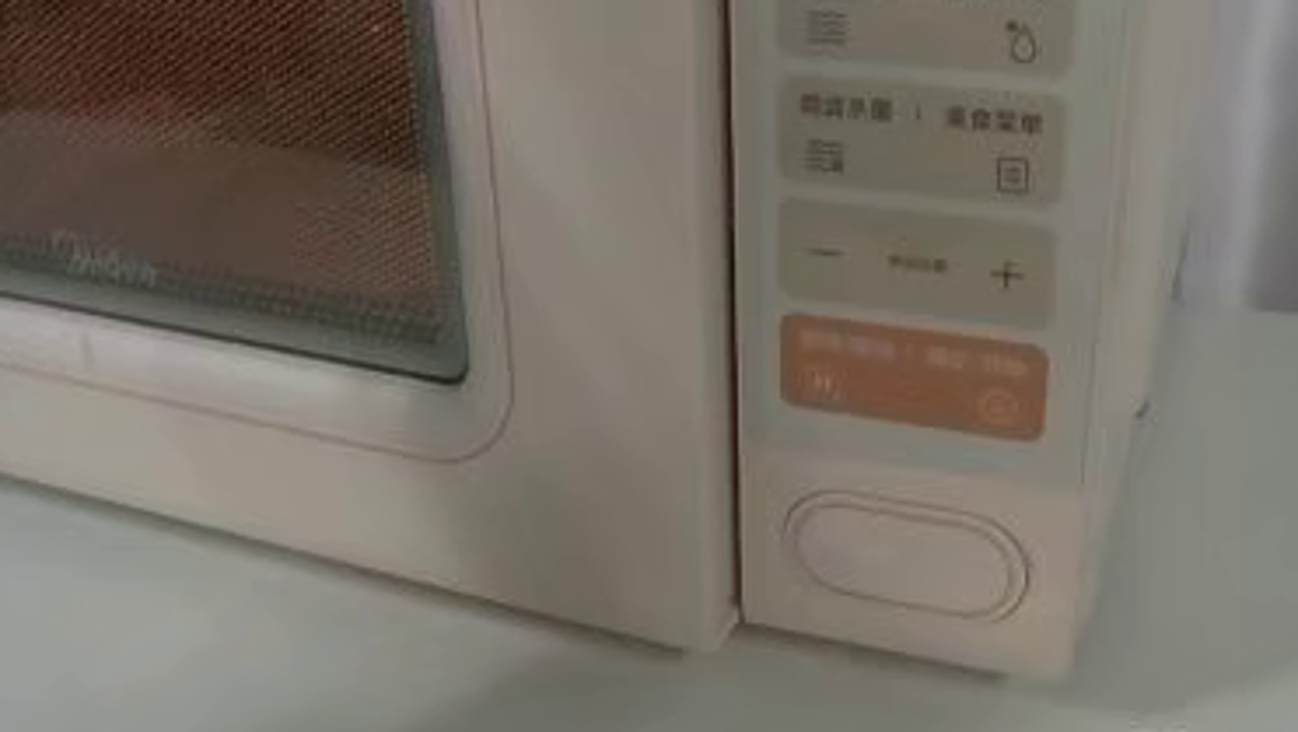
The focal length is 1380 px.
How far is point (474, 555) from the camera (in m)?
0.36
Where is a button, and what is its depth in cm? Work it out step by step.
Pixel: (876, 551)
Edges: (784, 534), (1025, 574)
Size in pixels = sqrt((1025 - 784)^2 + (574 - 534)^2) = 244 px
Real size ≈ 5.7 cm
Depth = focal length * real size / size in pixels = 1380 * 5.7 / 244 = 32.2 cm
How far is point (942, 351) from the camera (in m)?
0.29
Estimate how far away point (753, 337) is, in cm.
30.5
